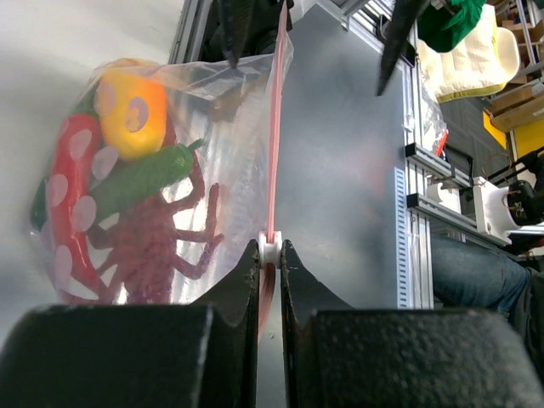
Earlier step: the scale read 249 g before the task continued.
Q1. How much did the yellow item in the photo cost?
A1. Can't tell from the photo.

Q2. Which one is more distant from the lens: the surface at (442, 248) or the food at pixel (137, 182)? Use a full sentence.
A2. Between the surface at (442, 248) and the food at pixel (137, 182), the object deeper in the scene is the surface at (442, 248).

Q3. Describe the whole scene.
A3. A dark gripper holds the edge of a clear plastic bag with a reddish strip along its opening. Inside the bag are red, yellow and green items that look like vegetables, along with a dark red, many-legged sea-creature shape. Metal framing, assorted clutter and part of a person in jeans are visible to the right.

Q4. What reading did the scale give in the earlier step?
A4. The scale read 249 g.

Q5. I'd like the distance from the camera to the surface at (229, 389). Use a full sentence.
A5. The photo places the surface at (229, 389) at a depth of 0.046 m.

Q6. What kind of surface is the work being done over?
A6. It is being done over a smooth, plain grey work surface.

